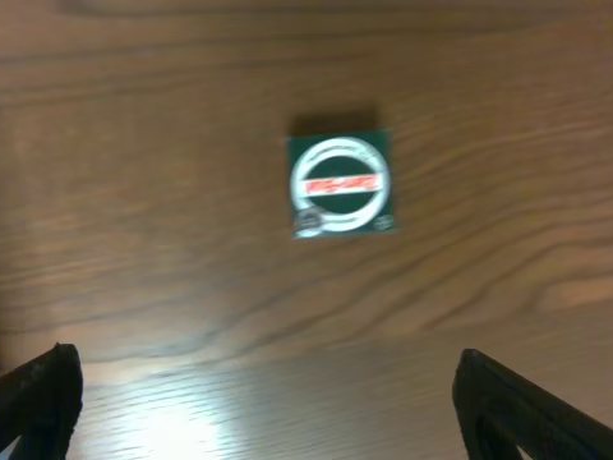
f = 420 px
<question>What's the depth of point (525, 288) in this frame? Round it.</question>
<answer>12 inches or so.</answer>
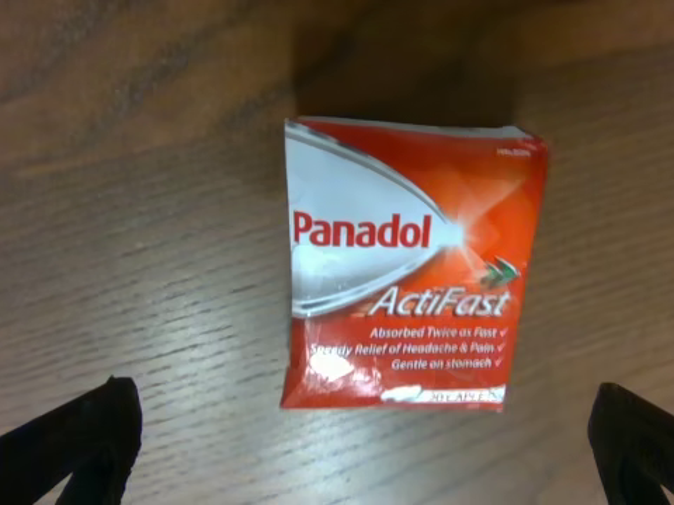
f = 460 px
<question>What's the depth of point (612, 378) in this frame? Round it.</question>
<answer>7 inches or so.</answer>
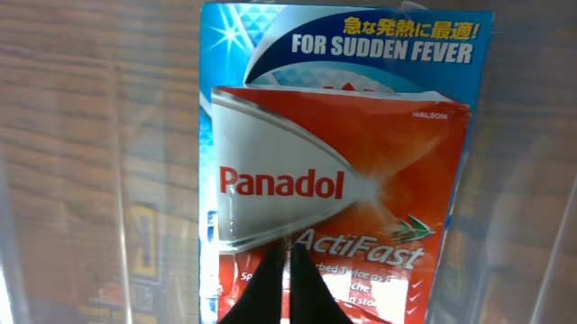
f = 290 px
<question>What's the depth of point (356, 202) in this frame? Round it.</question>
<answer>4 inches or so.</answer>
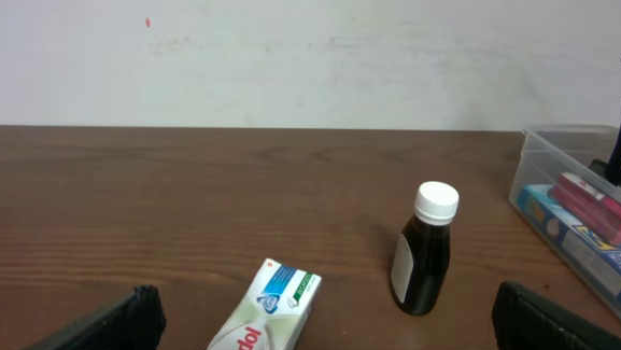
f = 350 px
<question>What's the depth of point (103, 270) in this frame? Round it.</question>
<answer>13 inches or so.</answer>
